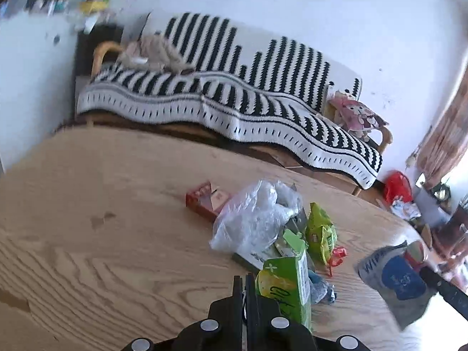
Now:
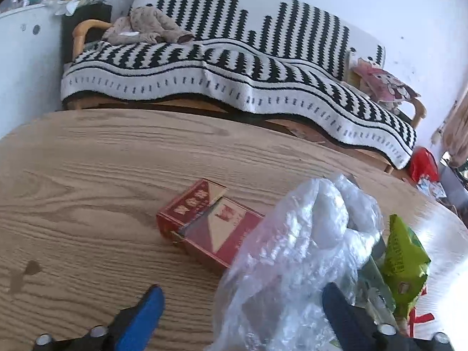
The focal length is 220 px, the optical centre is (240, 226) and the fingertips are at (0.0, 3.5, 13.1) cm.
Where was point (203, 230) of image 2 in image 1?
[208, 201]
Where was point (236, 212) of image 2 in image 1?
[224, 196]
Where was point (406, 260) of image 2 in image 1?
[315, 223]
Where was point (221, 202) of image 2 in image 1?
[216, 191]
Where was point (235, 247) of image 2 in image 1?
[222, 207]
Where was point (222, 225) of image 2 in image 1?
[217, 200]
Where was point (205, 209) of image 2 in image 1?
[209, 194]
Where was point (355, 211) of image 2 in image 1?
[287, 199]
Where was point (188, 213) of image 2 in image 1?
[201, 194]
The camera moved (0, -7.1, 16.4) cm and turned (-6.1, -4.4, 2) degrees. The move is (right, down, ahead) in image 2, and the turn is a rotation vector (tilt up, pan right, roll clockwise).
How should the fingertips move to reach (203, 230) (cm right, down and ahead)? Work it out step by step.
In image 1: (208, 201)
Lens distortion: small
Corrected for the turn = (208, 201) rotated by (6.1, 4.4, -2) degrees = (223, 178)
Shift in y = 178 − 230 = -52 px
Pixels from centre = 178 − 226 = -48 px
Depth = (focal length × move down − pixels from centre × move ahead) ÷ shift = (220 × (-7.1) − (-48) × 16.4) ÷ (-52) = (-1562 − (-787.2)) ÷ (-52) = -774.8 ÷ (-52) = 14.9 cm
Right of the camera = (x − centre x) × depth ÷ focal length = (203 − 240) × 14.9 ÷ 220 = -2.5 cm
Down from the camera = (y − centre y) × depth ÷ focal length = (230 − 226) × 14.9 ÷ 220 = 0.3 cm
From the fingertips = (right, down, depth) − fingertips = (-2.5, 0.3, 14.9) − (0.0, 3.5, 13.1) = (-2.5, -3.2, 1.8) cm
Is that point where the fingertips would close? no
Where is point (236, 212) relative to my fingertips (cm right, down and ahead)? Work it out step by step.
In image 1: (224, 196)
Lens distortion: small
Corrected for the turn = (224, 196) rotated by (6.1, 4.4, -2) degrees = (239, 172)
Shift in y = 172 − 212 = -40 px
Pixels from centre = 172 − 226 = -54 px
Depth = (focal length × move down − pixels from centre × move ahead) ÷ shift = (220 × (-7.1) − (-54) × 16.4) ÷ (-40) = (-1562 − (-885.6)) ÷ (-40) = -676.4 ÷ (-40) = 16.9 cm
Right of the camera = (x − centre x) × depth ÷ focal length = (236 − 240) × 16.9 ÷ 220 = -0.3 cm
Down from the camera = (y − centre y) × depth ÷ focal length = (212 − 226) × 16.9 ÷ 220 = -1.1 cm
From the fingertips = (right, down, depth) − fingertips = (-0.3, -1.1, 16.9) − (0.0, 3.5, 13.1) = (-0.3, -4.6, 3.8) cm
Is that point where the fingertips would close? no
